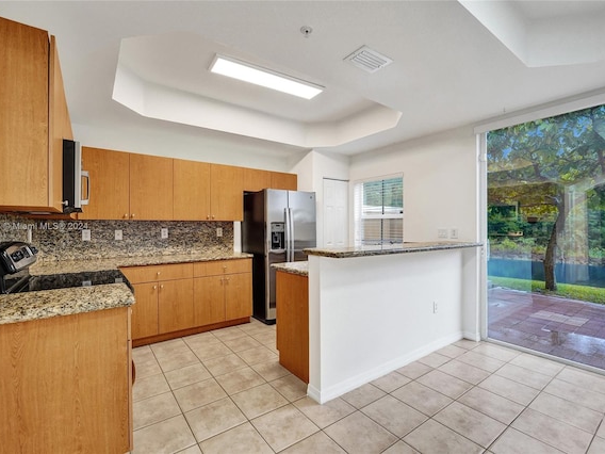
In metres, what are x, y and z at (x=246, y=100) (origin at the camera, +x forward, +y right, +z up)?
(3.49, -0.67, 1.50)

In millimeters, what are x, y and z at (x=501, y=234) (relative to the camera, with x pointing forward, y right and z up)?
(3346, 2187, -89)

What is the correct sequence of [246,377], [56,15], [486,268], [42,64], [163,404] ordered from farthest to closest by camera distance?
[486,268] > [246,377] > [163,404] > [56,15] > [42,64]

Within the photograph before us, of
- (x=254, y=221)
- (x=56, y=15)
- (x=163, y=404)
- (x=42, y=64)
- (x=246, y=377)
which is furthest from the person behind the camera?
(x=254, y=221)

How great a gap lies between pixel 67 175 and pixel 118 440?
145cm

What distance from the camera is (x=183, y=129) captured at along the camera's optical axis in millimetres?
3490

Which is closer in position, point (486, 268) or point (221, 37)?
point (221, 37)

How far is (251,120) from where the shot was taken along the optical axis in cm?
381

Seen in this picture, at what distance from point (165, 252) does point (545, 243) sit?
432 cm

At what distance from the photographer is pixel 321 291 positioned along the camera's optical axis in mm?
2180

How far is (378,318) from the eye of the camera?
2.57 m

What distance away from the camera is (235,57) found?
2542 millimetres

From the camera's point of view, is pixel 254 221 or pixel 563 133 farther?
pixel 254 221

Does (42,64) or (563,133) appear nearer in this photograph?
(42,64)

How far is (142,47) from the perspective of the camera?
95.0 inches

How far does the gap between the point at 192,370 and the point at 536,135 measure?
13.4ft

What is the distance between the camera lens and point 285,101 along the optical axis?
3.54 meters

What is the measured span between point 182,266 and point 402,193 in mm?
3034

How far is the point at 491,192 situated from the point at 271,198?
8.55ft

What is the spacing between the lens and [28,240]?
9.28 ft

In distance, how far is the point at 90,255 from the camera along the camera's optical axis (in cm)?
336

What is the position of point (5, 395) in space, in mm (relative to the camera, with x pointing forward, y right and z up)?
(1238, -1289, -733)

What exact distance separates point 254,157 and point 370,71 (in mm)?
2610
